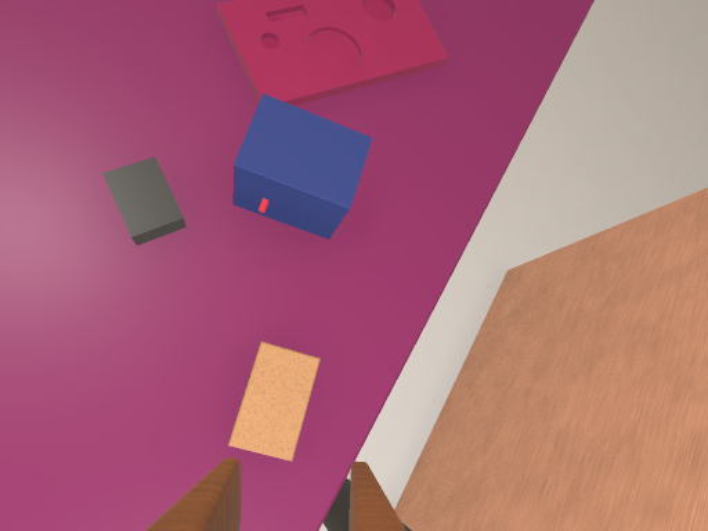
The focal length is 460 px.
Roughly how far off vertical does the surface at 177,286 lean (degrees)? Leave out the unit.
90
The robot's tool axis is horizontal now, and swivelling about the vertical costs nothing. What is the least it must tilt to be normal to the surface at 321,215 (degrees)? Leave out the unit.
0
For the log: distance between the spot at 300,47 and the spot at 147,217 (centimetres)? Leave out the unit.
15.2
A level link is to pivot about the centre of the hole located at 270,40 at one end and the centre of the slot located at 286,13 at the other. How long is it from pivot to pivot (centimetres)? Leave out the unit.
2.6
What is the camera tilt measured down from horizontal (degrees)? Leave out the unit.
70
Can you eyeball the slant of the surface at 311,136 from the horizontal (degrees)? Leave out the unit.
0
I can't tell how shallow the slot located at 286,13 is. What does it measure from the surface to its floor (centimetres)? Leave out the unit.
0.4
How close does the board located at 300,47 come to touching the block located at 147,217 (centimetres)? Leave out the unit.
7.4
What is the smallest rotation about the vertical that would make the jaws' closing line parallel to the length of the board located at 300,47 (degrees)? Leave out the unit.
27
